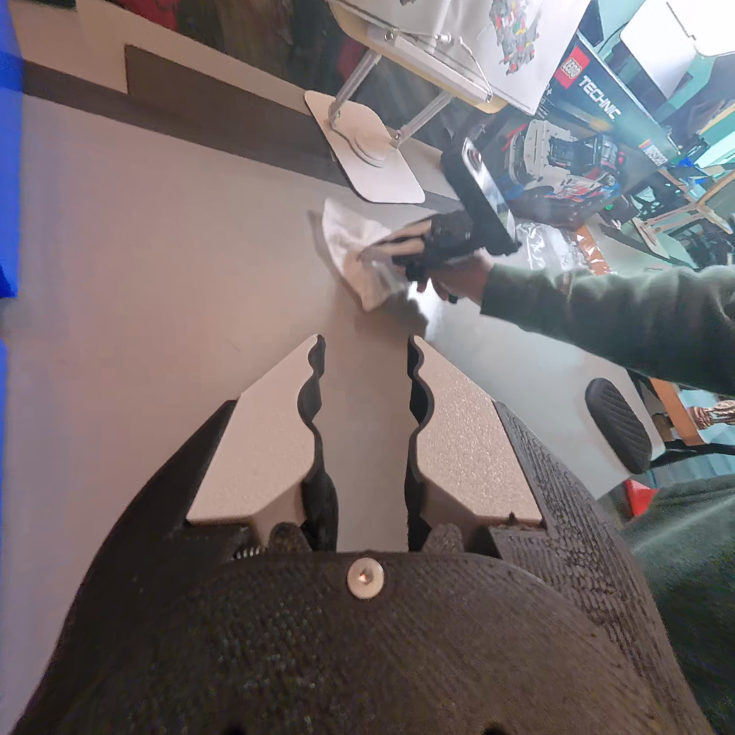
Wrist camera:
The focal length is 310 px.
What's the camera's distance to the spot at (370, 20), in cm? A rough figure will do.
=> Around 33 cm.
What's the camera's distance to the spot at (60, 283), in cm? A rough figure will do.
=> Around 25 cm.
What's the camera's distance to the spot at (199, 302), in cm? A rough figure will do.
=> Around 30 cm.
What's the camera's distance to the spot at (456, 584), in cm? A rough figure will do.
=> Around 5 cm.
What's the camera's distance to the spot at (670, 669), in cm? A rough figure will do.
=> Around 4 cm.
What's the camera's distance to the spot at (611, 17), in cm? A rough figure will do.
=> Around 52 cm.
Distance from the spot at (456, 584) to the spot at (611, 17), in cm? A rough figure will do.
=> Around 87 cm.
